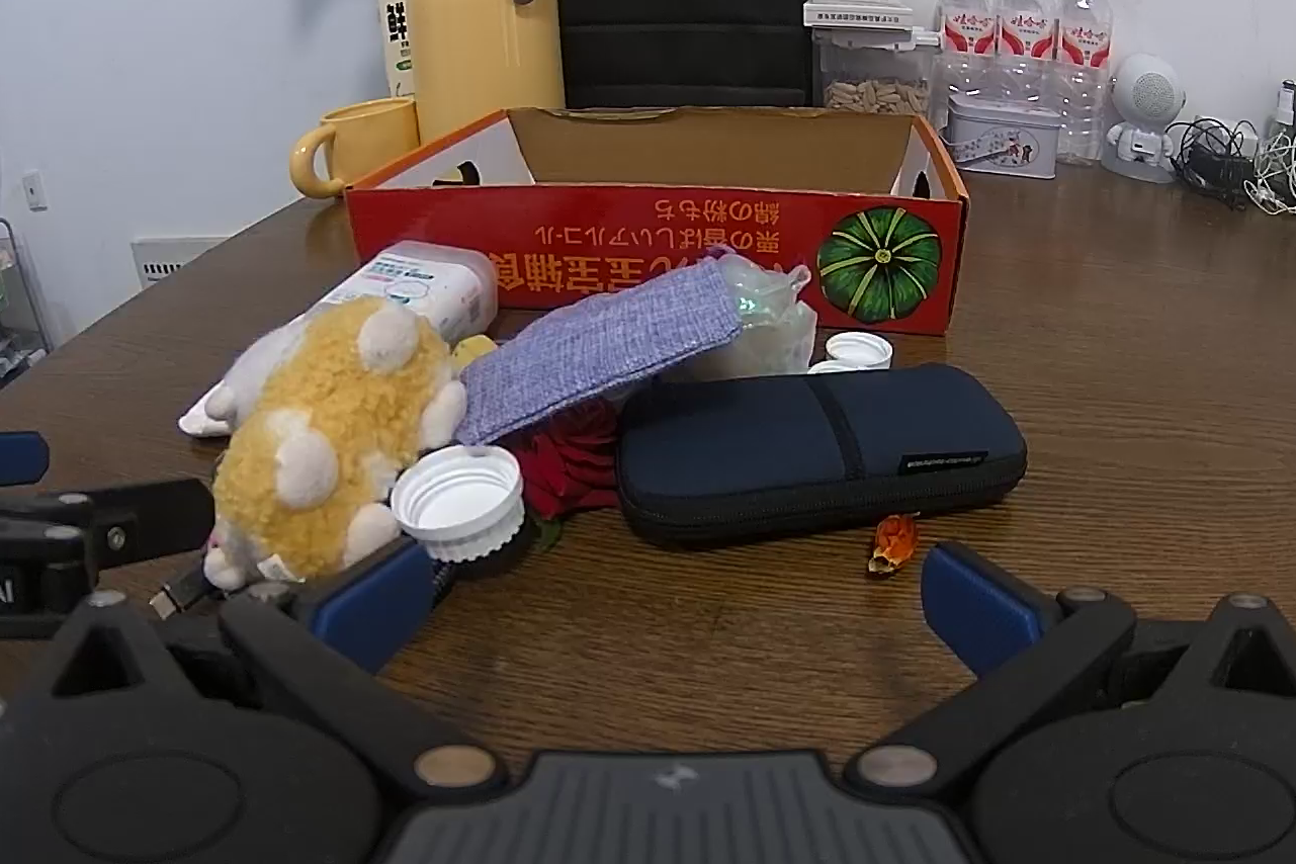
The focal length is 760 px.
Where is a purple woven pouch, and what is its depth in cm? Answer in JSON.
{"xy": [590, 347], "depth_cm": 23.9}
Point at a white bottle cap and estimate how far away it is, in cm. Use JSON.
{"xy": [455, 503], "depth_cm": 21.0}
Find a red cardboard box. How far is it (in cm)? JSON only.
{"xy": [590, 201], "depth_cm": 35.8}
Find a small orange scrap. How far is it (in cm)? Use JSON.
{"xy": [893, 534], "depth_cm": 22.2}
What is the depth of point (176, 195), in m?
1.069
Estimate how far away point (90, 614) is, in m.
0.068
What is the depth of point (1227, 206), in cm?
58.8
